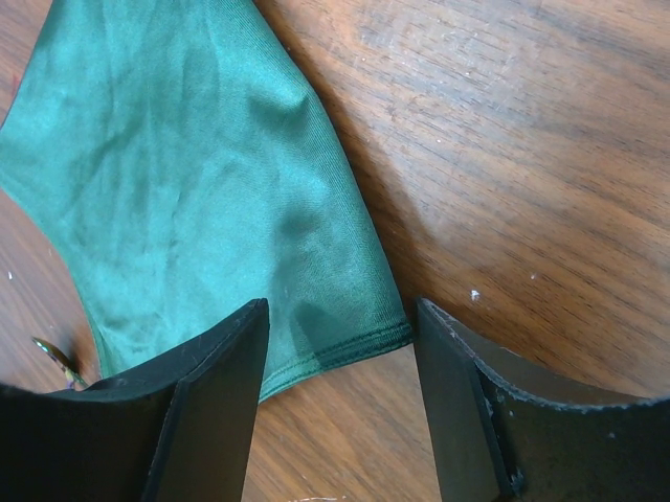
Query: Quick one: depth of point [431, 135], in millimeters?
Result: About 136 mm.
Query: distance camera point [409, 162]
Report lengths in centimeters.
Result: About 14.2 cm.
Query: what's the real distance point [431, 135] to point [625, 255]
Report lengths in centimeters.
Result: That's roughly 6.7 cm.
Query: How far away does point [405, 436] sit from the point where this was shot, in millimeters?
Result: It's about 170 mm away.
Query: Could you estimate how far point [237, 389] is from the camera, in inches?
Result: Roughly 4.2 in from the viewpoint.
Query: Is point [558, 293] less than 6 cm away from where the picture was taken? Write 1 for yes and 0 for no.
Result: 0
